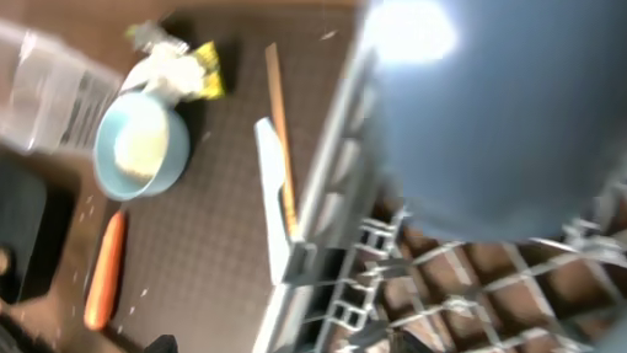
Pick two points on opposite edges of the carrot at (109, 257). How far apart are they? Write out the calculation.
Physical span ~ 14.6 cm
Endpoints: (94, 330), (120, 212)
Span in the image = sqrt((120 - 94)**2 + (330 - 212)**2) = 121 px
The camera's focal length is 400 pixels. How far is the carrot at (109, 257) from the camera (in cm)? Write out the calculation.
Distance = focal length * physical span / span in the image = 400 * 14.6 / 121 = 48.3 cm
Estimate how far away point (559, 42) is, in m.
0.10
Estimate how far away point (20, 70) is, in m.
0.65
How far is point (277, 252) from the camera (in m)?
0.38
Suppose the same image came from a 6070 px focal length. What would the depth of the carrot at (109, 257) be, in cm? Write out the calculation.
Distance = focal length * physical span / span in the image = 6070 * 14.6 / 121 = 732.4 cm
